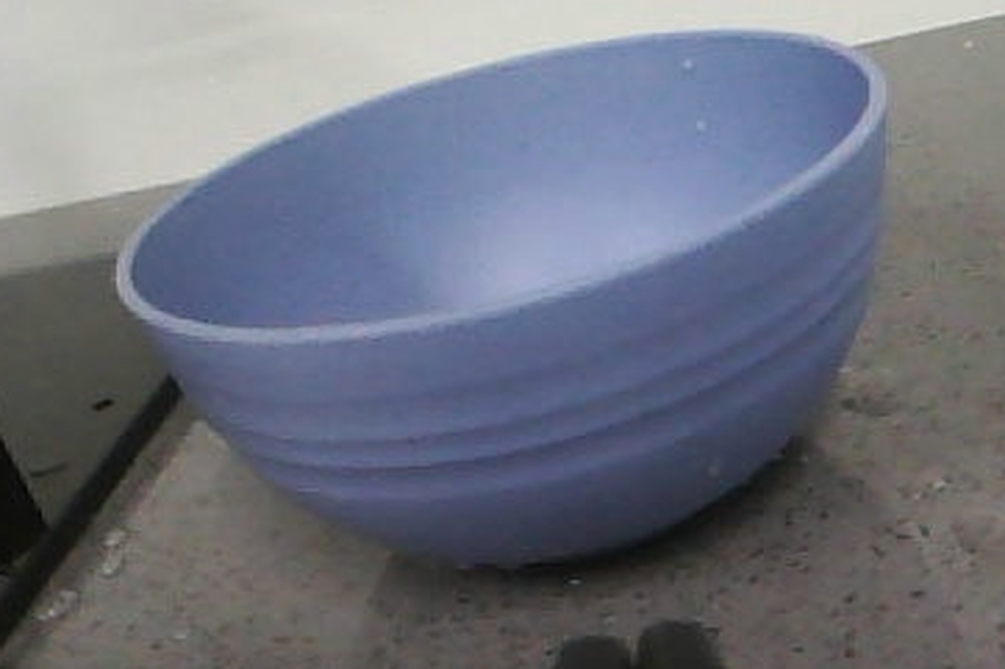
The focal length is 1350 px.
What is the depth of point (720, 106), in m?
0.313
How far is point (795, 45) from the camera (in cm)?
28.8
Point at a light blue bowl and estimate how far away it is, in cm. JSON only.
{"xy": [509, 309], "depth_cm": 19.8}
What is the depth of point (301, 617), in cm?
27.1
